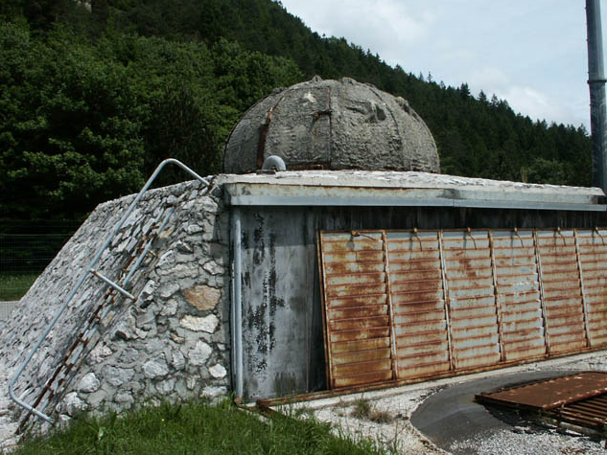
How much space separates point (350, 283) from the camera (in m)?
6.03

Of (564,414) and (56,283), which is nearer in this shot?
(564,414)

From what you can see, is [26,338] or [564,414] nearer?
[564,414]

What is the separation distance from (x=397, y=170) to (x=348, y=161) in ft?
2.80

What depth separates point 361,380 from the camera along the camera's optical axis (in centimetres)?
590

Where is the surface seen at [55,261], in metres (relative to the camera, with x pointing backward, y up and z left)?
(-11.05, -0.69, 5.01)

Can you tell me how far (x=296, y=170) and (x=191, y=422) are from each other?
14.2 ft

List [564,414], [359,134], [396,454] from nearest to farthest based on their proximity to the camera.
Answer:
[396,454]
[564,414]
[359,134]

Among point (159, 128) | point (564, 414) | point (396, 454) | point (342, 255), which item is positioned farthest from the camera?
point (159, 128)

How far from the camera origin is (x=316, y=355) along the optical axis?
20.0 feet

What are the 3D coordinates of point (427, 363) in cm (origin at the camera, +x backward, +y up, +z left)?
(-634, -155, -141)

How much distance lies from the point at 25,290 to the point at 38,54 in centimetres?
1678

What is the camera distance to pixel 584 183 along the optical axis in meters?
48.5

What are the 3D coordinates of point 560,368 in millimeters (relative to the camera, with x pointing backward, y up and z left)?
(-6904, -1744, -3186)

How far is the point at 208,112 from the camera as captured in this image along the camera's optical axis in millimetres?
31818

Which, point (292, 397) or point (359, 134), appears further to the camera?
point (359, 134)

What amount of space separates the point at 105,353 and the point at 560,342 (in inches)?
230

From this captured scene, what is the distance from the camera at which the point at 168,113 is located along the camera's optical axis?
25.9 m

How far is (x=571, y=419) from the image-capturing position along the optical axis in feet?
15.3

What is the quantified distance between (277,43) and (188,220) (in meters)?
55.3

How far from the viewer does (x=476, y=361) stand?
6717 mm

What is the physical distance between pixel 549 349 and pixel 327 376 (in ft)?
11.3

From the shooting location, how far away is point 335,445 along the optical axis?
3.87 m
